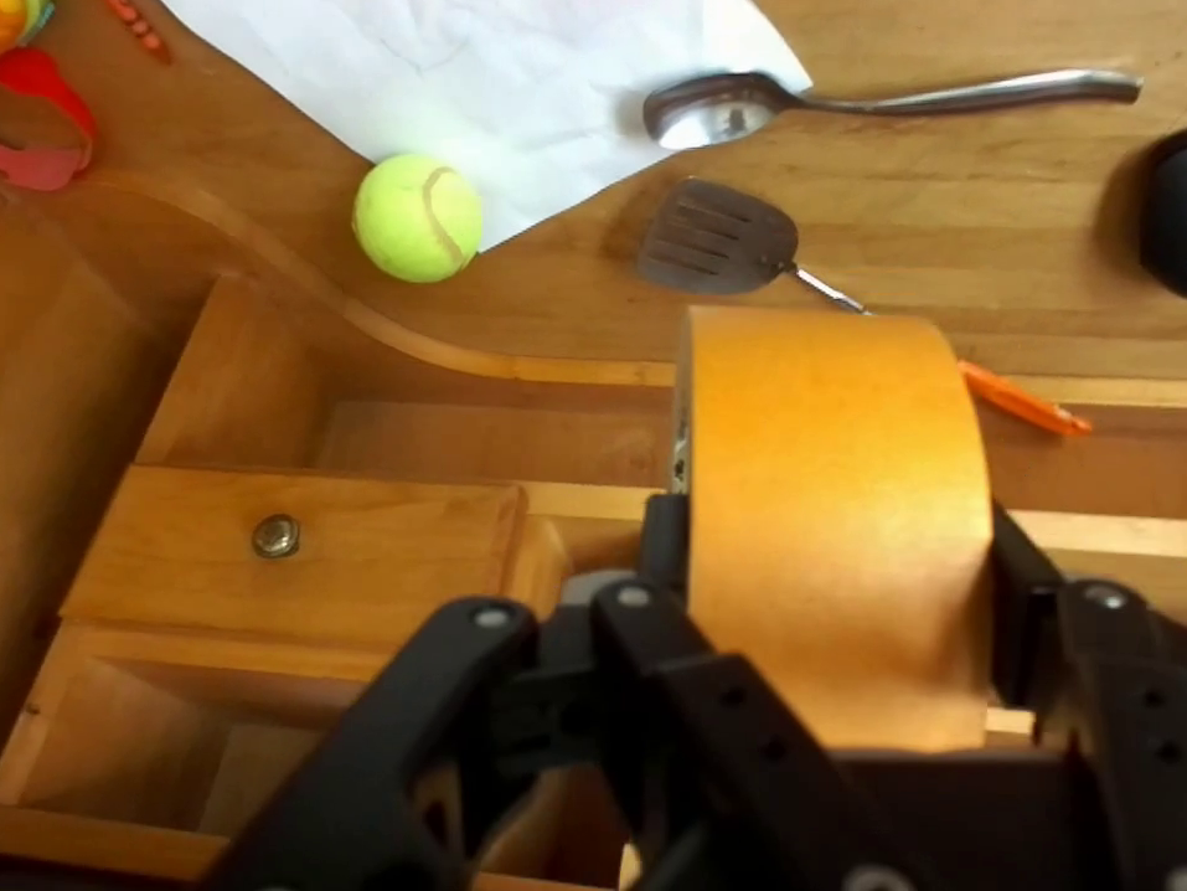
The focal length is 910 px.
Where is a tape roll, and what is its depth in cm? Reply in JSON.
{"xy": [836, 499], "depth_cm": 14.5}
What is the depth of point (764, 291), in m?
0.52
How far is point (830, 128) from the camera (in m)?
0.41
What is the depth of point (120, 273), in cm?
56.0
